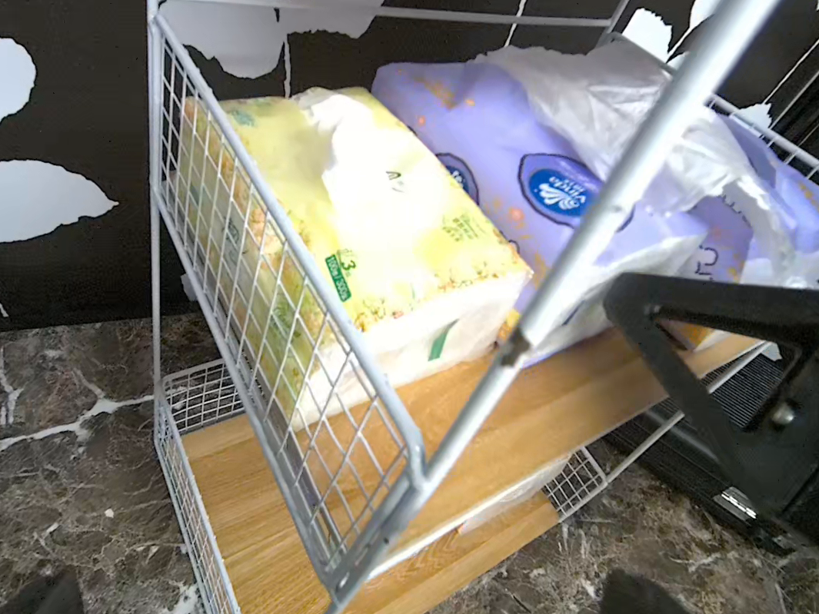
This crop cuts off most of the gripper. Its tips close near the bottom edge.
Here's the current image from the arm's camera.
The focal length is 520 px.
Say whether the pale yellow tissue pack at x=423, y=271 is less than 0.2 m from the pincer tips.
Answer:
Yep.
